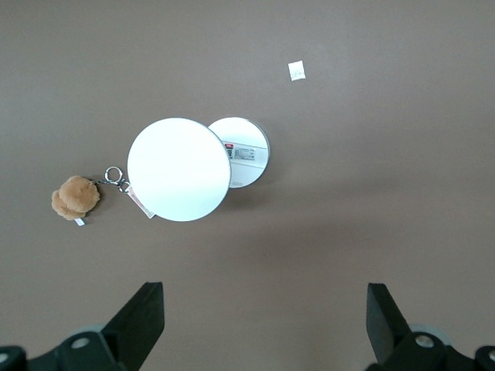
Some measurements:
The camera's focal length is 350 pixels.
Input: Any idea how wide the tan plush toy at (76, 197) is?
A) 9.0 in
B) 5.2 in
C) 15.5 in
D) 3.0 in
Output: D) 3.0 in
